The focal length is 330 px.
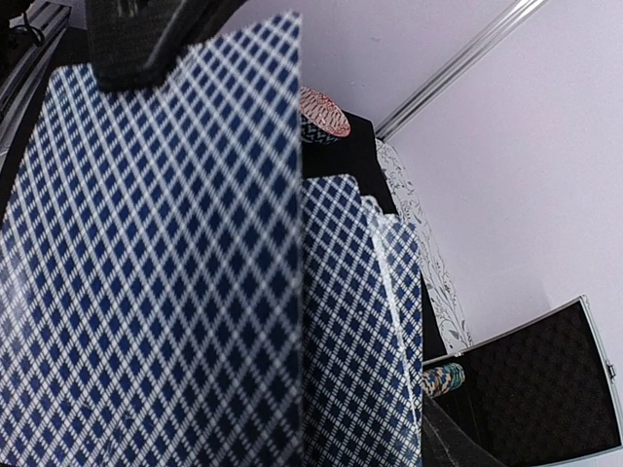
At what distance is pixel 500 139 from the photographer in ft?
1.810

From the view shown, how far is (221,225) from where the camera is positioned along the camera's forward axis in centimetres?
5.0

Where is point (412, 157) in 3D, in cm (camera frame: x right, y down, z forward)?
(22.7, -17.1, 72.5)

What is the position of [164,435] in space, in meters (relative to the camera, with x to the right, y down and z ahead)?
(-0.025, 0.035, 0.046)

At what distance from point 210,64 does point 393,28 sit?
636 mm

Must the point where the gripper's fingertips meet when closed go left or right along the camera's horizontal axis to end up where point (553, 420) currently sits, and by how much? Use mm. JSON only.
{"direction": "right", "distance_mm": 310}

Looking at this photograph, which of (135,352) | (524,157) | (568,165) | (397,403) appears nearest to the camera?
(135,352)

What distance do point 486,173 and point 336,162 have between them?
0.295 metres

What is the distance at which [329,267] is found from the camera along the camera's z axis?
7.9cm

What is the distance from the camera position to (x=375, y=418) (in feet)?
0.217

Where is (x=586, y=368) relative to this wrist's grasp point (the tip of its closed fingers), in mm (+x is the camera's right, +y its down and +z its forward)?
(329, 113, 188)

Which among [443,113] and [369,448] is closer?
[369,448]

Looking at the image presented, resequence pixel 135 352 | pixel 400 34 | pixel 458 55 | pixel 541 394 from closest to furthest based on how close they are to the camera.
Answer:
pixel 135 352 → pixel 541 394 → pixel 400 34 → pixel 458 55

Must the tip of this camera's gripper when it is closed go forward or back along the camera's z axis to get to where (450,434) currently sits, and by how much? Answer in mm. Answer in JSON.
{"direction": "back", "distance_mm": 32}

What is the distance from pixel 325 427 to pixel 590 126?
62.2 centimetres

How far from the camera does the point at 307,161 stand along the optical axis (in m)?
0.503

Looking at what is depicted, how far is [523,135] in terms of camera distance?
1.684 feet

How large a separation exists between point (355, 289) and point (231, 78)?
54mm

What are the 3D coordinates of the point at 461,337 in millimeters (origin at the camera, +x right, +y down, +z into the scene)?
(265, 188, 531)

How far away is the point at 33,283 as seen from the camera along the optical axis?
4.7 cm

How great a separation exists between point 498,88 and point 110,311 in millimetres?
722

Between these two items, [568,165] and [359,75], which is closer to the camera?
[568,165]

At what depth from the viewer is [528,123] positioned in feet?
1.662

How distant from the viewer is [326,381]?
0.068 m

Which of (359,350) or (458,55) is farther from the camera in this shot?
(458,55)

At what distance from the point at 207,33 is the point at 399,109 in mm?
754

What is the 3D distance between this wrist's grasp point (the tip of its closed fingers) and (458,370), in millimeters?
395
